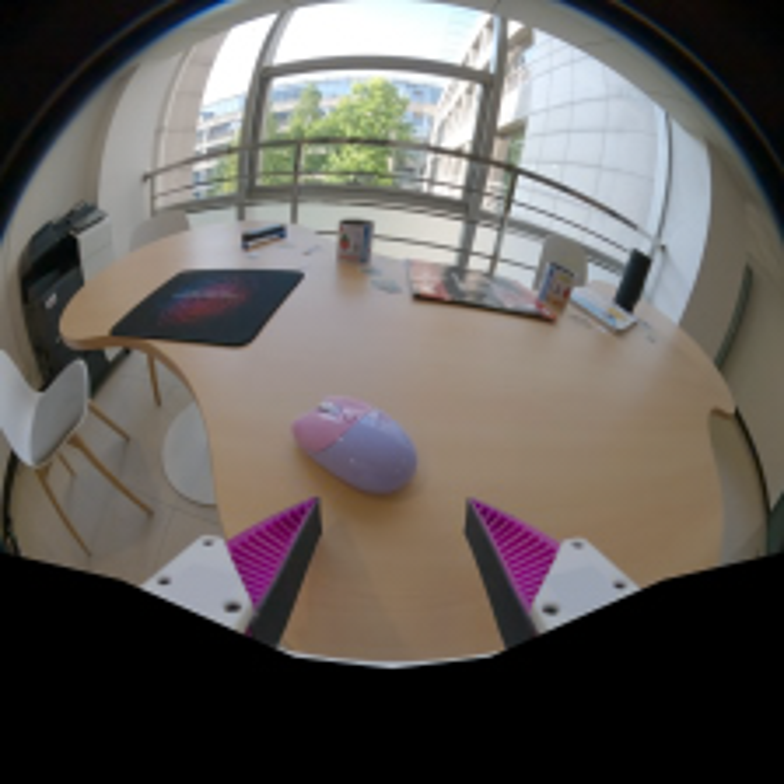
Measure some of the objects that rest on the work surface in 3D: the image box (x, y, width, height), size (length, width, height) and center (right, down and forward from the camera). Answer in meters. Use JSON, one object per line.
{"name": "purple computer mouse", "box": [294, 396, 122, 98], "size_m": [0.088, 0.054, 0.036], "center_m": [-0.027, 0.042, 0.222]}

